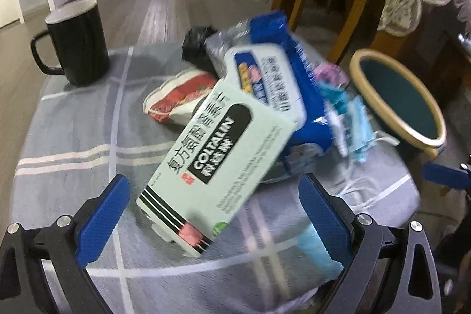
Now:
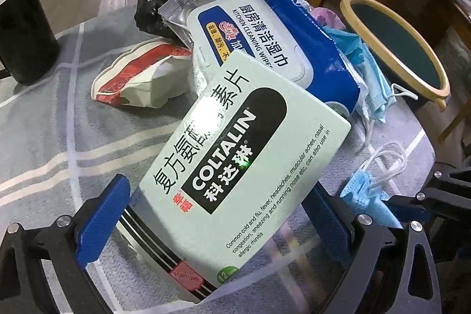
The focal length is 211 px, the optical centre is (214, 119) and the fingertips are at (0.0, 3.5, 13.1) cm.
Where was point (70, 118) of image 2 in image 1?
[115, 121]
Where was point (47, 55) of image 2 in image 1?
[99, 66]
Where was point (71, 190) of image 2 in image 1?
[108, 172]
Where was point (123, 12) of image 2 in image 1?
[165, 45]
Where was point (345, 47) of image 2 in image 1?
[333, 99]
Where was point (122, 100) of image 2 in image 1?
[169, 120]
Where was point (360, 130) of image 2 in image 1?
[342, 168]
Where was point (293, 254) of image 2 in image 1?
[267, 250]
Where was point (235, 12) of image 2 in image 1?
[263, 60]
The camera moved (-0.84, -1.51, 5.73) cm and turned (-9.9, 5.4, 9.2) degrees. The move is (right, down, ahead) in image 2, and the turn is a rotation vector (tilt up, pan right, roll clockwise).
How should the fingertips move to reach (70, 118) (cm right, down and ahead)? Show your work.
Same point in image 1: (115, 121)
Lens distortion: too large to triangulate
Depth by eye ~ 15.9 cm
Right of the camera ~ -13.1 cm
Down from the camera ~ -0.1 cm
From the fingertips = (right, down, depth) - fingertips = (-13.1, -0.1, 15.9) - (0.0, 3.5, 13.1) = (-13.1, -3.6, 2.8) cm
Is that point where the fingertips would close? no
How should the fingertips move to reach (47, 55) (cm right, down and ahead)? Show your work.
Same point in image 1: (99, 66)
Lens distortion: too large to triangulate
Depth by eye ~ 18.4 cm
Right of the camera ~ -20.2 cm
Down from the camera ~ -7.8 cm
From the fingertips = (right, down, depth) - fingertips = (-20.2, -7.8, 18.4) - (0.0, 3.5, 13.1) = (-20.2, -11.3, 5.3) cm
Is that point where the fingertips would close? no
